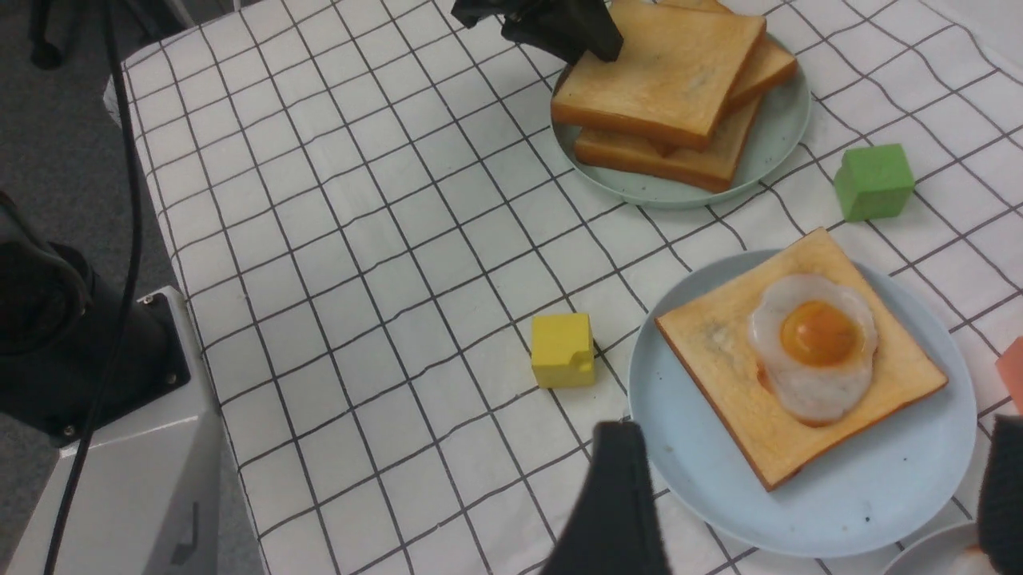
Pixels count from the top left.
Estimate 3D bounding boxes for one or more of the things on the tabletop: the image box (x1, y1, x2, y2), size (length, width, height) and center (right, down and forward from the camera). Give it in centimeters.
light blue plate: [629, 251, 977, 558], [18.6, 17.3, 1.6], [16.3, 6.6, 42.1] cm
yellow cube: [531, 313, 595, 388], [3.6, 3.5, 3.4], [3.4, 4.1, 45.0] cm
green cube: [834, 144, 915, 221], [4.0, 3.7, 3.5], [23.5, -6.5, 47.5] cm

